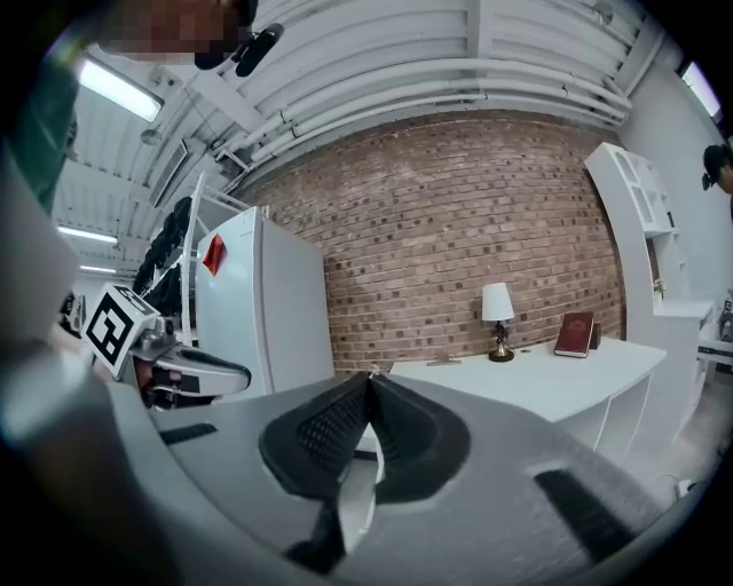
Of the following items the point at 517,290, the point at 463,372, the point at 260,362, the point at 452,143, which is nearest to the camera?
the point at 260,362

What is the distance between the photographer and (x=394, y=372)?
82.9 cm

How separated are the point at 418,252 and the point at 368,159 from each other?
2.696 ft

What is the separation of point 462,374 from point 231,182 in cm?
251.2

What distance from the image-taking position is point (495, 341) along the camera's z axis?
0.82 m

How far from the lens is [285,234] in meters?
0.74

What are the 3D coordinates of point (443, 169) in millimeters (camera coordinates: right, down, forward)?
(488, -781, 956)

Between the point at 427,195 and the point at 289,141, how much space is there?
1223 millimetres

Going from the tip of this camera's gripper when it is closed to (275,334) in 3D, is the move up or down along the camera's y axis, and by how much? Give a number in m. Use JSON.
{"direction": "down", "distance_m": 0.128}

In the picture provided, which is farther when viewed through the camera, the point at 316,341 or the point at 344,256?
the point at 344,256

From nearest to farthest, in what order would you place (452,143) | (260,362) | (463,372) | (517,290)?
(260,362), (463,372), (517,290), (452,143)

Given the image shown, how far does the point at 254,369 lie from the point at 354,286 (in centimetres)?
71.4

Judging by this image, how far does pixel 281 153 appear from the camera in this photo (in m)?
1.38

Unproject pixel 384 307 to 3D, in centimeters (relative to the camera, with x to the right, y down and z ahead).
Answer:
(8.7, 11.3, 101.9)

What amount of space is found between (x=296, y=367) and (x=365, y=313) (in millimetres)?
512

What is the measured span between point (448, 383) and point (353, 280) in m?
0.77

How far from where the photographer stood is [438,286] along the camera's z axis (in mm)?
938

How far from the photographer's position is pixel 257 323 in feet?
1.74

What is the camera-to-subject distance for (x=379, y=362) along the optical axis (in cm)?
100.5

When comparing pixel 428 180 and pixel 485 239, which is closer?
pixel 485 239

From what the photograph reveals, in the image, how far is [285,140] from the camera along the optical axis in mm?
1080

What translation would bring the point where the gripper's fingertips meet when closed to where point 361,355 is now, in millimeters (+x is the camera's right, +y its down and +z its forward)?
(-45, 368, 934)

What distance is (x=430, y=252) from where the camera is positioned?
3.154ft

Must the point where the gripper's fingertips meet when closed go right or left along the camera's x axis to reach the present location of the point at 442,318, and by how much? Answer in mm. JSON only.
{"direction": "right", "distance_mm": 416}

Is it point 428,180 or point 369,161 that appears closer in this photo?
point 428,180

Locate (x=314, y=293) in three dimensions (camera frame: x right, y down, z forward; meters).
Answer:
(-0.306, 0.029, 0.930)

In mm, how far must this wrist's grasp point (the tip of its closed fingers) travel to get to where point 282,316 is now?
664
